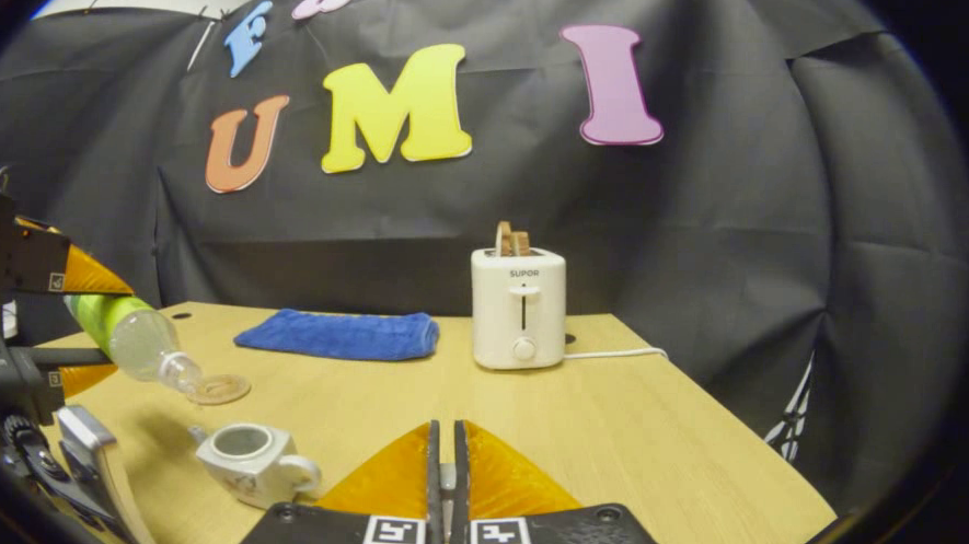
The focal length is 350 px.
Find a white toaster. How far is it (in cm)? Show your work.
Location: (516, 281)
Endpoints: (471, 309), (563, 307)
Apparent span = √((563 − 471)² + (309 − 307)²) = 92 px
Actual span ≈ 12.0 cm
Distance from the camera = focal length × actual span / apparent span = 350 × 12.0 / 92 = 45.7 cm
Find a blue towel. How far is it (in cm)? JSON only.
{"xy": [341, 336], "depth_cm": 55.2}
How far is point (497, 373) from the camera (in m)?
0.443
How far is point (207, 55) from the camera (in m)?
0.847
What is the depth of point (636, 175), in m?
0.551
